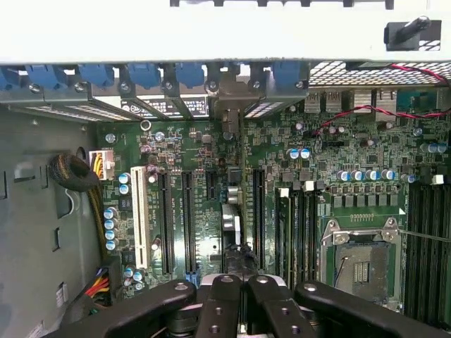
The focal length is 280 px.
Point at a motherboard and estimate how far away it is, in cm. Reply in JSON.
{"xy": [317, 195], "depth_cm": 23.8}
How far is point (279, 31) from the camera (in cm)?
8.8
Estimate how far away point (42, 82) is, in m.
0.12
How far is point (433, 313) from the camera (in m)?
0.26
